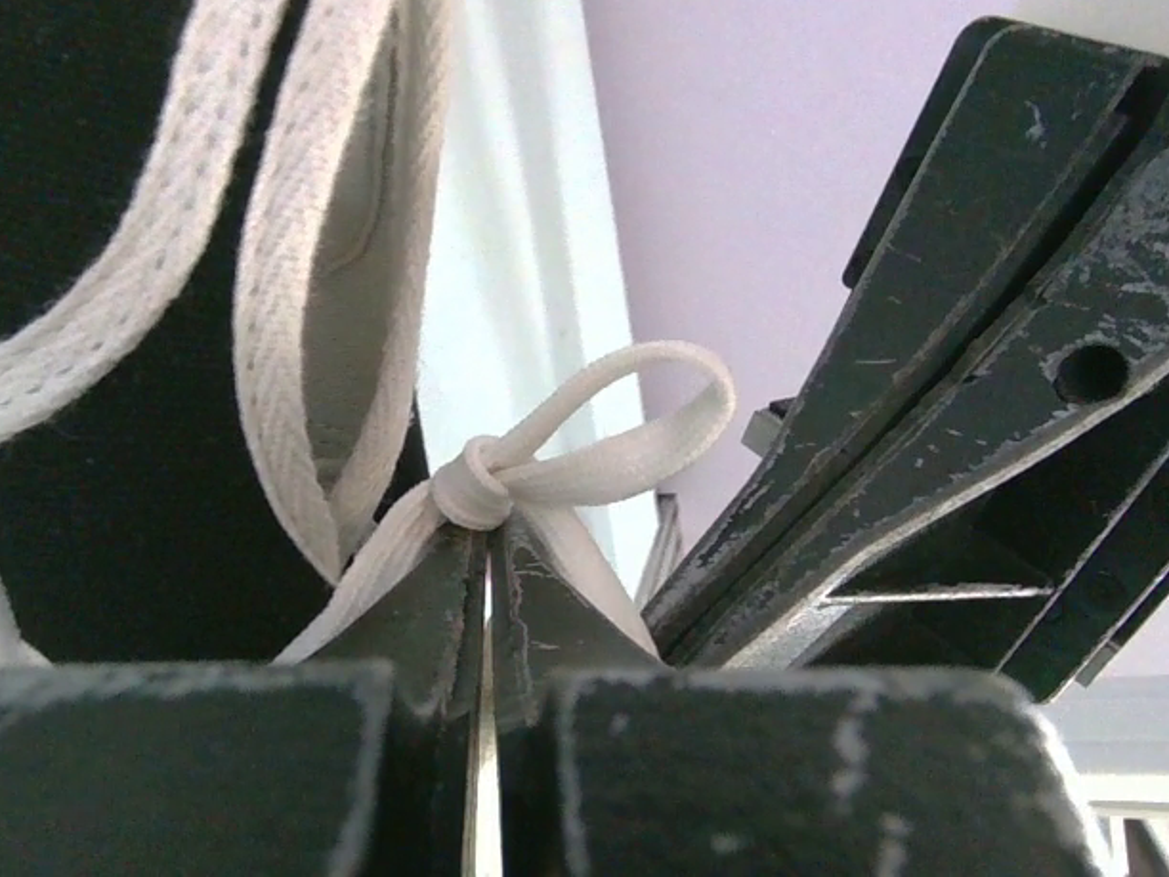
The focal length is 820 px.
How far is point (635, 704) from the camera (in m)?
0.03
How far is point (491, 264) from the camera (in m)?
0.37
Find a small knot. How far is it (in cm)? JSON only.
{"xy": [470, 495], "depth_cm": 11.9}
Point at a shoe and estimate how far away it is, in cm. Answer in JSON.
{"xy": [60, 171], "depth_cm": 7.9}
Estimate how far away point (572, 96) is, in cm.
55.4
